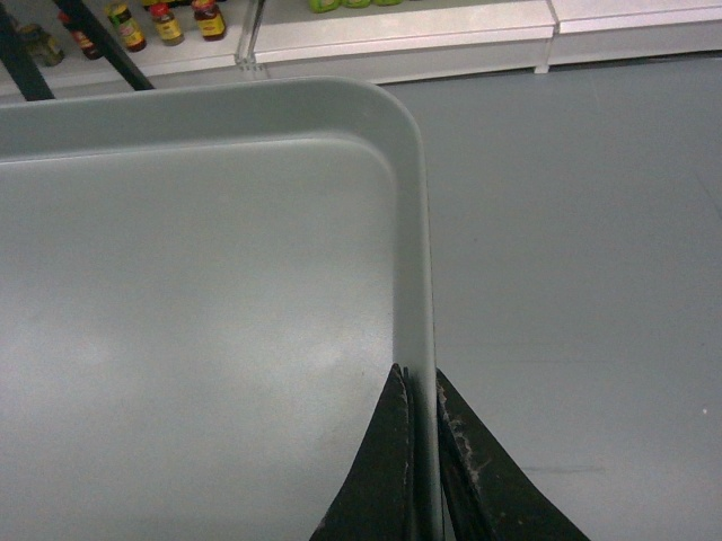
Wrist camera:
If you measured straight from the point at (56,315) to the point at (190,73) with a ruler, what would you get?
149.7 cm
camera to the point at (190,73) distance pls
138.8 cm
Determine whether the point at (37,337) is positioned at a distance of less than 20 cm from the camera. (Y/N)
Y
